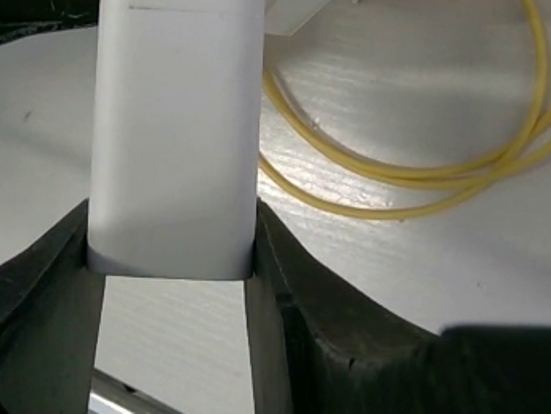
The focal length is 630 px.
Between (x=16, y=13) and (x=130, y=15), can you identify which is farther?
(x=16, y=13)

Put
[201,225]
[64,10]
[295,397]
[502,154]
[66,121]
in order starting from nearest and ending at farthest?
1. [295,397]
2. [201,225]
3. [64,10]
4. [502,154]
5. [66,121]

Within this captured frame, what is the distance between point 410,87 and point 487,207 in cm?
4.7

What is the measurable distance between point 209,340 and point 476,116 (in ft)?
0.462

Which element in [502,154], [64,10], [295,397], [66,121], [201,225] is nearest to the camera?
[295,397]

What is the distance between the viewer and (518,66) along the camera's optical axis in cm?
20.5

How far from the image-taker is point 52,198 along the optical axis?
29.5 centimetres

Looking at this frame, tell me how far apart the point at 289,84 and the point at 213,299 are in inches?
3.76

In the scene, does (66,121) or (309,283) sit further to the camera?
(66,121)

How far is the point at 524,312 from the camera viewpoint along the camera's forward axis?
219 mm

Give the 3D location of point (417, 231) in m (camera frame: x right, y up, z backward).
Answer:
(0.048, -0.008, -0.228)

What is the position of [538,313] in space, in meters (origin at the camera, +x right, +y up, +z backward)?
(0.083, -0.033, -0.217)

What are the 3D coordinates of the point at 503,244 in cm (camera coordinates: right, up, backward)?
(7.3, -1.2, -21.7)

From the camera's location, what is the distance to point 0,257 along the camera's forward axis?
31.7cm

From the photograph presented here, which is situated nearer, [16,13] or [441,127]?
[16,13]

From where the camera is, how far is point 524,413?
0.034 m

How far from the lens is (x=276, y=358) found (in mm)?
85

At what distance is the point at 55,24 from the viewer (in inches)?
6.18

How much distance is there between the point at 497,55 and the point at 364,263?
0.279ft

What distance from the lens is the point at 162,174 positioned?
0.113 meters

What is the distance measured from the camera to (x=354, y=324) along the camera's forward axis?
0.081 m

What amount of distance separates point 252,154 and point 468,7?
124 millimetres
